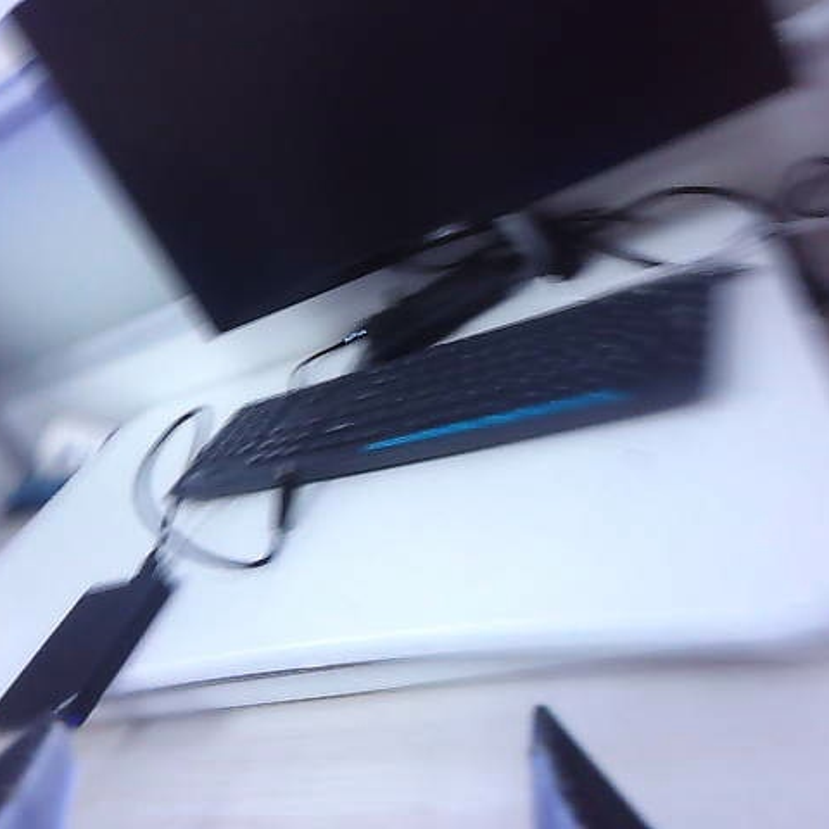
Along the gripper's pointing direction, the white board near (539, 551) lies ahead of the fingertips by 24.0 cm.
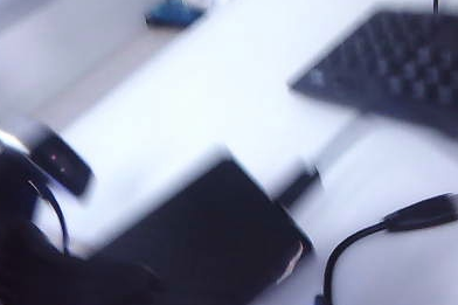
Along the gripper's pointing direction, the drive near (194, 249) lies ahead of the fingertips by 11.3 cm.
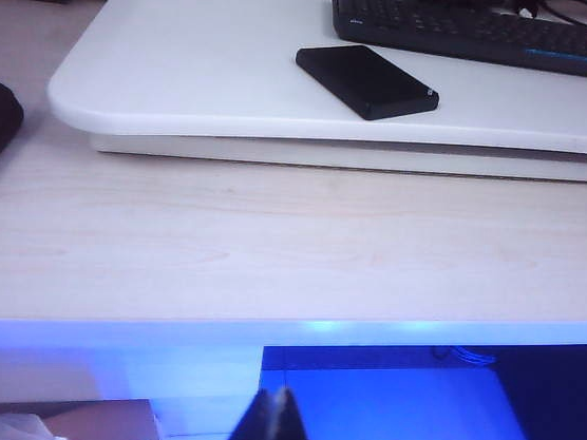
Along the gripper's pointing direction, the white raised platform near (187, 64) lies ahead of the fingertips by 35.4 cm.
